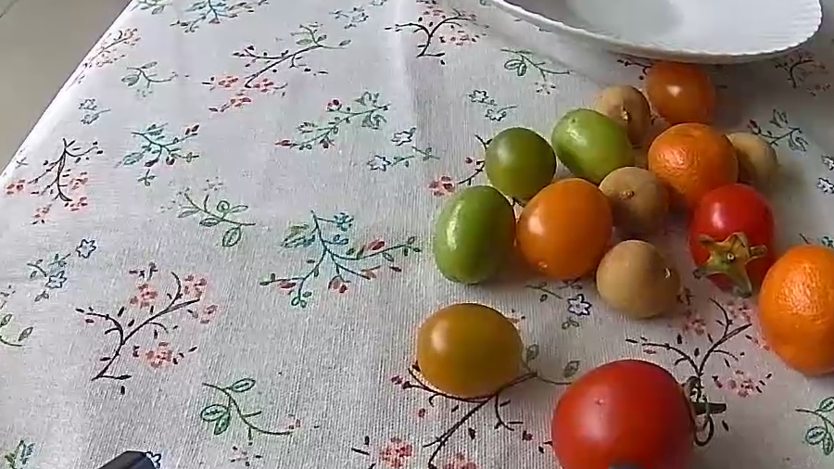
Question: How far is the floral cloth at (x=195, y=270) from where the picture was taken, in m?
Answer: approx. 0.239 metres

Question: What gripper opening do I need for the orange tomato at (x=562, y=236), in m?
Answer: approx. 0.030 metres

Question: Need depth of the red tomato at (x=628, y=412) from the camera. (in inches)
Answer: approx. 6.4 inches

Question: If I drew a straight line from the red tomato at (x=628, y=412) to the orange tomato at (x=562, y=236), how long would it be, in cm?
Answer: approx. 7.0 centimetres

